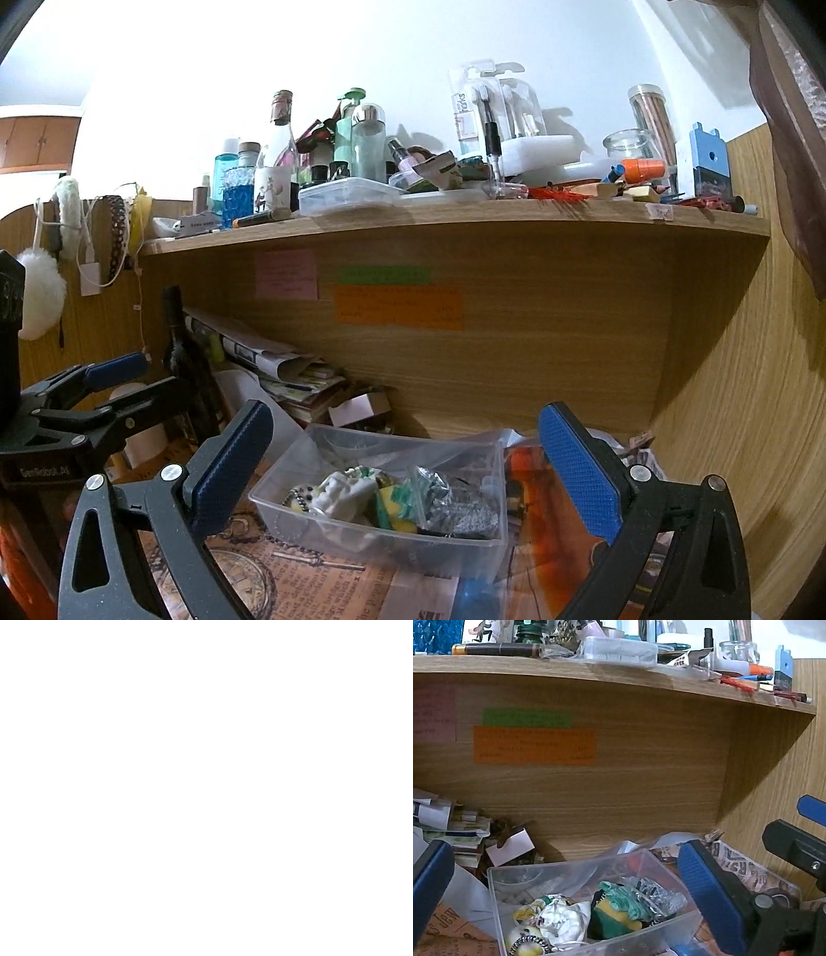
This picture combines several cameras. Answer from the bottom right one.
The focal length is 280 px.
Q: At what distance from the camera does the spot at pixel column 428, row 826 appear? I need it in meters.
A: Approx. 0.283 m
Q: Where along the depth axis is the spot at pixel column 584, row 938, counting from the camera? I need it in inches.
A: Approx. 10.4 in
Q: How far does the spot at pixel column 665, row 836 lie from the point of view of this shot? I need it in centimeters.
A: Approx. 58.8 cm
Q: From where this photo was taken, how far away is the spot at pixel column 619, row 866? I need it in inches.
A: Approx. 17.5 in
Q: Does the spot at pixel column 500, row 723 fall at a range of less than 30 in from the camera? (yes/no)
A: Yes
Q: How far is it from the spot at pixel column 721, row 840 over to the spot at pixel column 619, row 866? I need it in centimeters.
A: Approx. 29.6 cm
